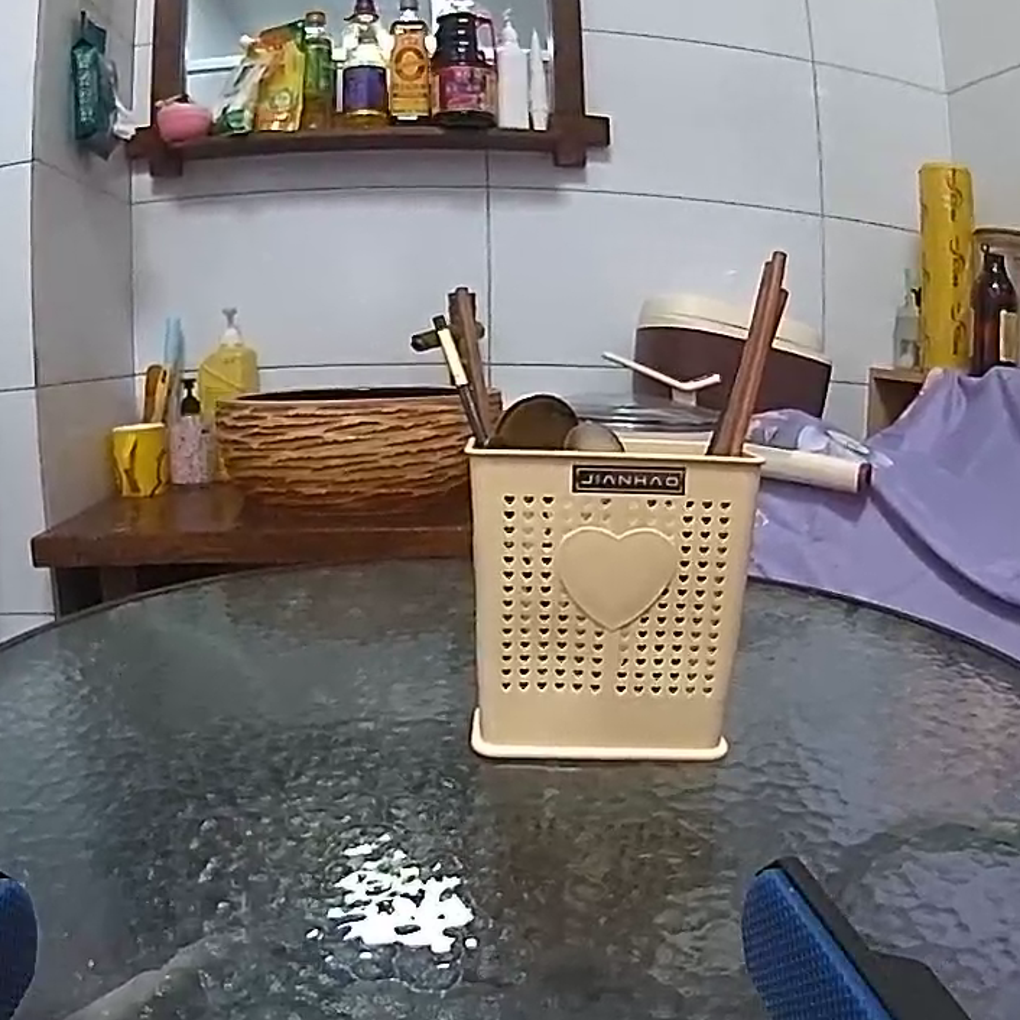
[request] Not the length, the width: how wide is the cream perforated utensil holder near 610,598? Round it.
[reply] 5 in
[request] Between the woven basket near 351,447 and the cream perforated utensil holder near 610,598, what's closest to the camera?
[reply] The cream perforated utensil holder
